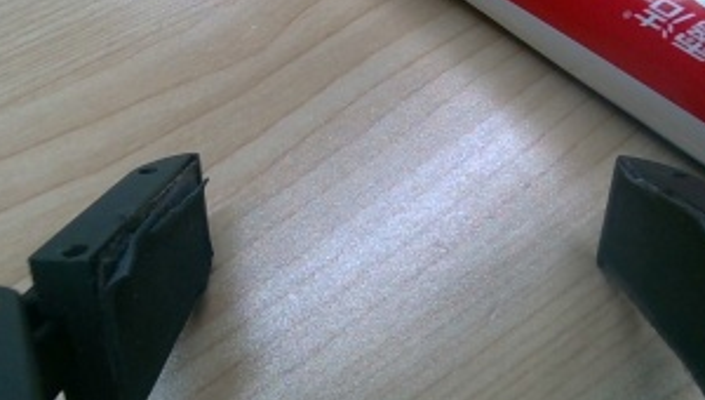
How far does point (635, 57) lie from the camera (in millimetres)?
98

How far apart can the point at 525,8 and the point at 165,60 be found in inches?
3.34

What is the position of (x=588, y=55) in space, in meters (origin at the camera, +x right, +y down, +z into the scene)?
(0.050, -0.031, 0.105)

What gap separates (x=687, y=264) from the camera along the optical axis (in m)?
0.066

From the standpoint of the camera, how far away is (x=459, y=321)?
9.8 centimetres

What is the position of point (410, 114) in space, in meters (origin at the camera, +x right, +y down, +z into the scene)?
(0.013, -0.020, 0.118)

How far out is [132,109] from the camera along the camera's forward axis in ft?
0.392

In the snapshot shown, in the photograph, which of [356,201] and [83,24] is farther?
[83,24]

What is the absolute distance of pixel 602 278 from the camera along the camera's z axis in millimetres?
101

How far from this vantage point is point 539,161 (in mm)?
112

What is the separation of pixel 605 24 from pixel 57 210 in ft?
0.390

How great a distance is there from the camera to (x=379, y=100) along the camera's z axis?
0.119 metres

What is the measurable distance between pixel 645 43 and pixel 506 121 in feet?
0.105

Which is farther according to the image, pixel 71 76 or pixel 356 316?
pixel 71 76

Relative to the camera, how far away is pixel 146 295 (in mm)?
72

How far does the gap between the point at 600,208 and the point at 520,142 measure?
0.073 ft

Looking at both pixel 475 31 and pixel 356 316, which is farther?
pixel 475 31

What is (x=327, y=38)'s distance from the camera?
0.416ft

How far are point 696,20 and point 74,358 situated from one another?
113 mm

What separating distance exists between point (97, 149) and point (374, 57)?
6.7cm

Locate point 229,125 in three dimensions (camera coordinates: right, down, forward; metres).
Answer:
(-0.028, -0.017, 0.117)
